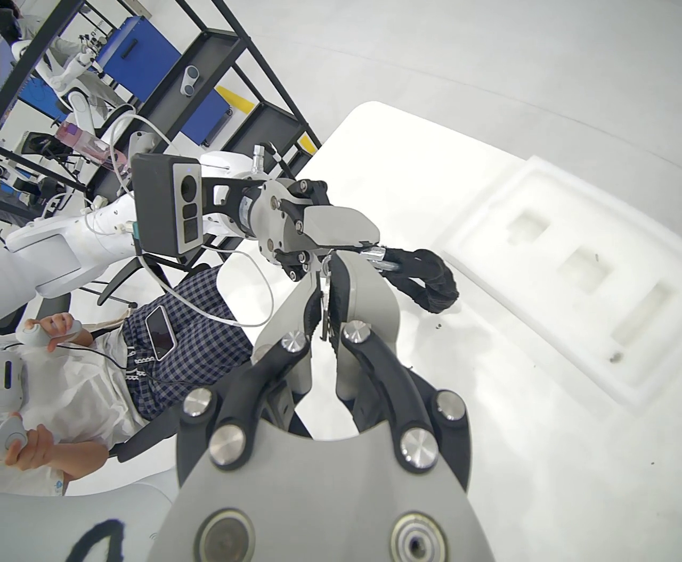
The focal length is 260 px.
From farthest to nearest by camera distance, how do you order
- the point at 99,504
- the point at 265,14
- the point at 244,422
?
the point at 265,14
the point at 99,504
the point at 244,422

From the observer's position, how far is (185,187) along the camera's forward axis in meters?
0.17

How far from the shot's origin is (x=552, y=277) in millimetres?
331

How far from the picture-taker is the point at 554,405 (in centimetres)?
31.5

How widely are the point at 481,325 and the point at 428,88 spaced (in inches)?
57.13

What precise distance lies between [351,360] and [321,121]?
1.82m

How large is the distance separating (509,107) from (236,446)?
1.54m

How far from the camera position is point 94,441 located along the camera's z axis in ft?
1.96

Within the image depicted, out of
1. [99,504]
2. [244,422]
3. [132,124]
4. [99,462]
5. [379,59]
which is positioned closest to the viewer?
[244,422]

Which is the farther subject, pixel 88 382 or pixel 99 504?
pixel 88 382

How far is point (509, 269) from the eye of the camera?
0.35 metres

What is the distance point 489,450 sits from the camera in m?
0.33

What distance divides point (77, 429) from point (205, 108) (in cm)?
208.6

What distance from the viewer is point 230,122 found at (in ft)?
6.61

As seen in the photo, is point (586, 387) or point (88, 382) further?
point (88, 382)

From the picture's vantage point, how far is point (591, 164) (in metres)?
0.88

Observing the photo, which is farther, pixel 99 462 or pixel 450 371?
pixel 99 462

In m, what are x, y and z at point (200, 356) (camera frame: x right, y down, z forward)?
(-0.346, 0.222, 0.653)

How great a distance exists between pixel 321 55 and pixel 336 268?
92.29 inches

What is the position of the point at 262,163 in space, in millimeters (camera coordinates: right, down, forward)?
(-78, -120, 279)

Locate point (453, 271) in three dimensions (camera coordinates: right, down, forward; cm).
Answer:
(20.0, -0.1, 41.7)

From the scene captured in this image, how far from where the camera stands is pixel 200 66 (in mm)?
841

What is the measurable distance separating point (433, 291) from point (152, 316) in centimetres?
86.8
